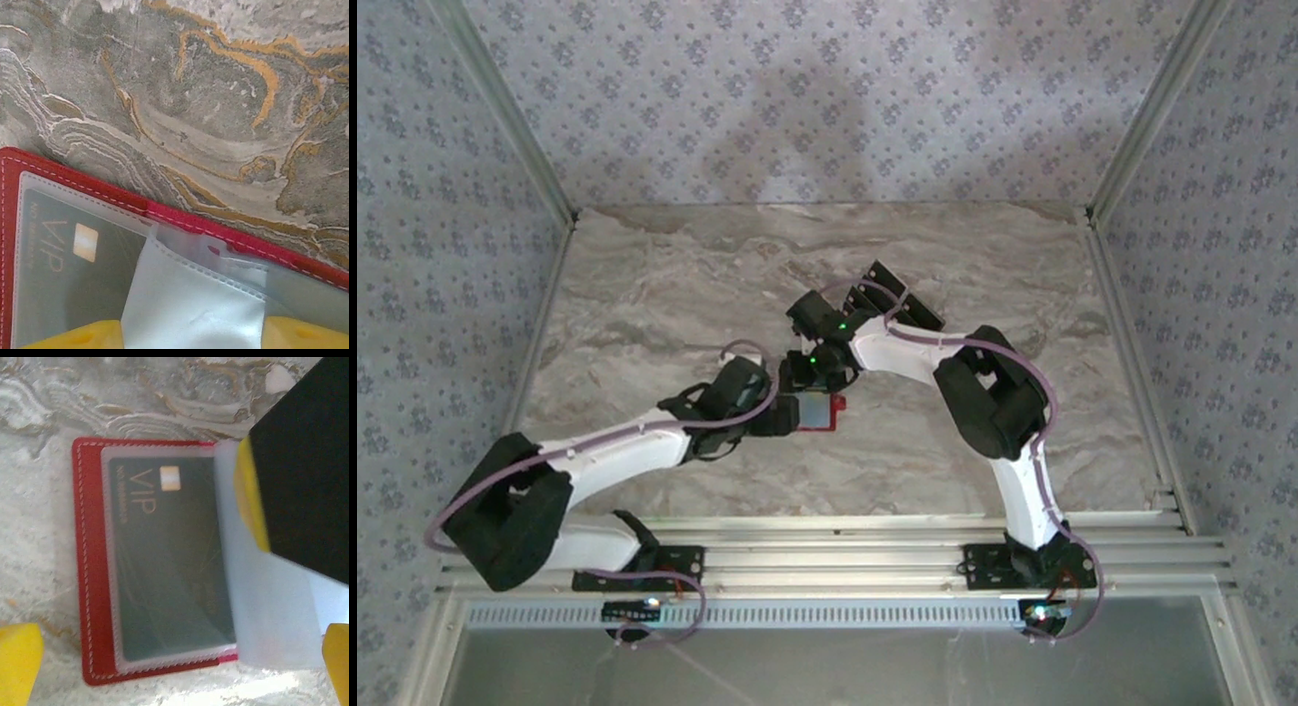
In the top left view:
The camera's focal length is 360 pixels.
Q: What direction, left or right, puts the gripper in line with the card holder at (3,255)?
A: Left.
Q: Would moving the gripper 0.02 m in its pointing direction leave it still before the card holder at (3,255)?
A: Yep.
